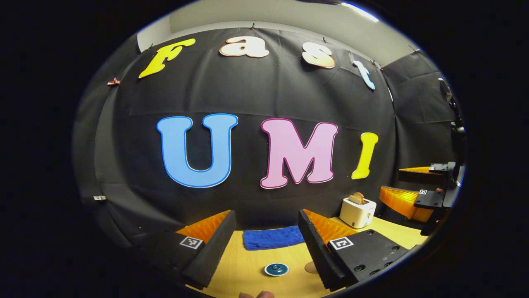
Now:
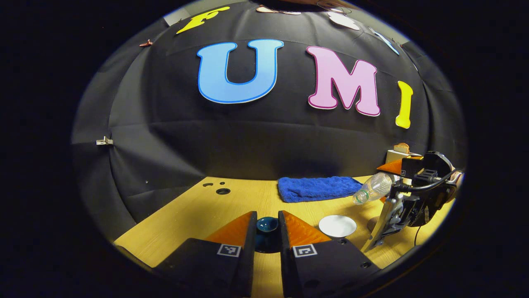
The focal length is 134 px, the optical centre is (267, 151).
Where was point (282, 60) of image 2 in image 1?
[236, 143]
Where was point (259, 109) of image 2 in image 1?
[219, 190]
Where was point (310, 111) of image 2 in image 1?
[263, 190]
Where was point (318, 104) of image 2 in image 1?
[269, 186]
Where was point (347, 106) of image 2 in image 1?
[297, 181]
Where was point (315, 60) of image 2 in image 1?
[269, 139]
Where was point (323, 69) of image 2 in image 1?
[276, 150]
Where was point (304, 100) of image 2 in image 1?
[257, 183]
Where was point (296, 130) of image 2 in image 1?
[251, 203]
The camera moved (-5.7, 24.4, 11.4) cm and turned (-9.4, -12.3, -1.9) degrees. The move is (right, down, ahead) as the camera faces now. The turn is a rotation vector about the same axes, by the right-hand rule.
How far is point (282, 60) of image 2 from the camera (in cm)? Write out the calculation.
Match in image 1: (236, 143)
Lens distortion: too large to triangulate
Depth by eye ≈ 35.8 cm
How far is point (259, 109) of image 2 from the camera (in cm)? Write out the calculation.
Match in image 1: (219, 190)
Lens distortion: too large to triangulate
Depth by eye ≈ 42.6 cm
